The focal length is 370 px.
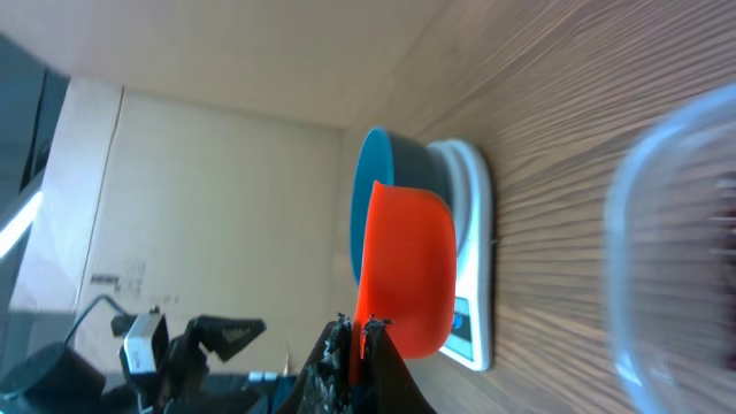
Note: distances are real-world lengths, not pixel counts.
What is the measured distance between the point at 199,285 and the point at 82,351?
344 millimetres

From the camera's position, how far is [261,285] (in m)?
1.13

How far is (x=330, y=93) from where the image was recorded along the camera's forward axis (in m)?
0.88

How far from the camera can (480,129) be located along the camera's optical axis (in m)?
0.39

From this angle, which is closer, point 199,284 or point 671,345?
point 671,345

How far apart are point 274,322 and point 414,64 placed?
34.33 inches

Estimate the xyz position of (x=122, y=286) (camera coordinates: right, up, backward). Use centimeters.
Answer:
(-68.0, -23.0, -103.9)

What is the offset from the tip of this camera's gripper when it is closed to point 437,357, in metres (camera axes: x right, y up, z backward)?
(0.082, -0.137, -0.326)

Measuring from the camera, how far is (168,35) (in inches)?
26.20

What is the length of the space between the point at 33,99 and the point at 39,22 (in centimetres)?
248.3

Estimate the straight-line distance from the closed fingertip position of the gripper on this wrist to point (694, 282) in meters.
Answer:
0.18

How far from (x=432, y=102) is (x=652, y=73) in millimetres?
322

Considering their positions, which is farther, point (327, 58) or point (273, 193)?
point (273, 193)

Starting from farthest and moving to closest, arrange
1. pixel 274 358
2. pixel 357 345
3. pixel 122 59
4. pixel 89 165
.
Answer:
pixel 274 358 → pixel 89 165 → pixel 122 59 → pixel 357 345

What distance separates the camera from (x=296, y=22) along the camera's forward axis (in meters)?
0.59

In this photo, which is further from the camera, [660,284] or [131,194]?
[131,194]

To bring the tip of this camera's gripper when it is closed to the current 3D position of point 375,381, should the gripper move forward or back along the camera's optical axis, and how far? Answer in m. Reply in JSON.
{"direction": "back", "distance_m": 0.031}

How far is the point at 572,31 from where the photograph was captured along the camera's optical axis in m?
0.27

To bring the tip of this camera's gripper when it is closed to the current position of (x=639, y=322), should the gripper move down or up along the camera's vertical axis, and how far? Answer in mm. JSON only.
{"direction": "down", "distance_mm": 30}

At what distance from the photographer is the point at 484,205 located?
1.098 ft

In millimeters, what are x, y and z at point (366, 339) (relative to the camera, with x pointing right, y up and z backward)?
(0, -31, -85)

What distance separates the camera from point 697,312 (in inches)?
6.90

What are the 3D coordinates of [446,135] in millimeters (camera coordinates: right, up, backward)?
(101, 86, -461)

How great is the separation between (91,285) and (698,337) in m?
1.25

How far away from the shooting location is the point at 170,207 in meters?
1.06

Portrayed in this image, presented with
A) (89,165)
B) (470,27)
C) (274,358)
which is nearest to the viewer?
(470,27)
